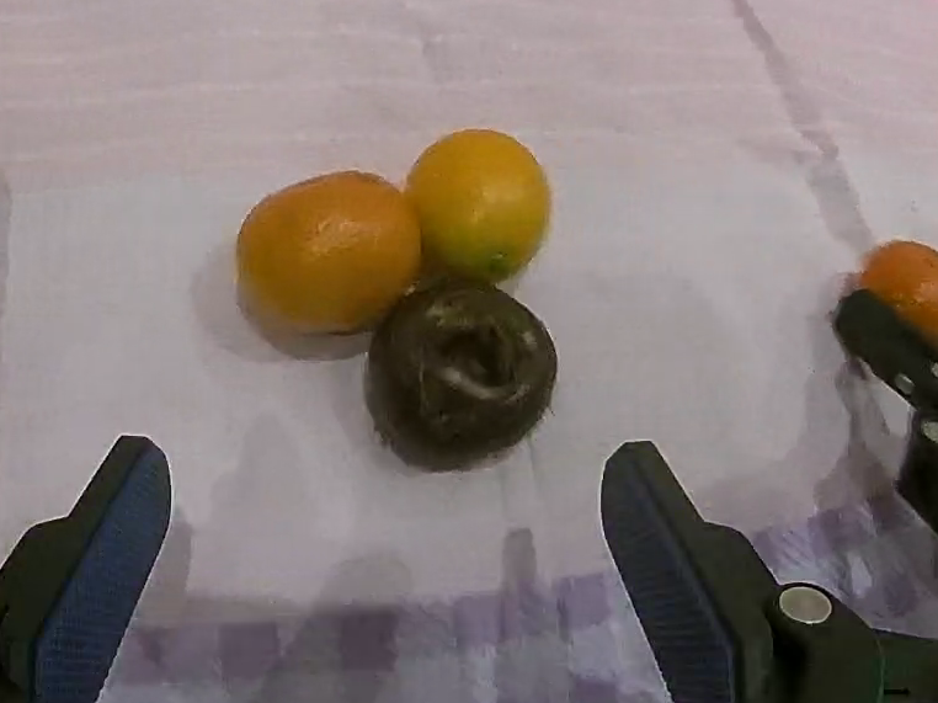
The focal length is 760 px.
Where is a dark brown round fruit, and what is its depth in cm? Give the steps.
Pixel: (457, 363)
Opposite edges: (369, 410), (547, 331)
Apparent size = sqrt((547 - 369)**2 + (410 - 331)**2) = 195 px
Actual size ~ 4.4 cm
Depth = focal length * actual size / apparent size = 760 * 4.4 / 195 = 17.1 cm
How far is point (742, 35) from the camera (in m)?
0.267
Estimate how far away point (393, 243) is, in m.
0.165
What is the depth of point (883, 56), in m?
0.282
